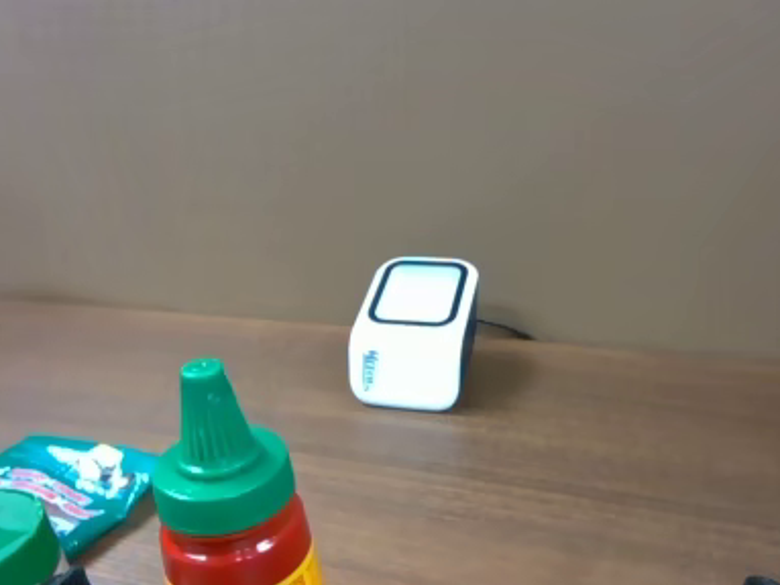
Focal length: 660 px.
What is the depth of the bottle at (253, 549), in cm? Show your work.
True size: about 4.3 cm
Opposite edges: (163, 562), (310, 541)
Size in pixels = sqrt((310 - 163)^2 + (562 - 541)^2) = 148 px
Distance = focal length * true size / size in pixels = 660 * 4.3 / 148 = 19.2 cm
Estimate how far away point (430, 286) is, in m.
0.555
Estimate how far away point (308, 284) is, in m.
0.694
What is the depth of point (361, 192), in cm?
63.3
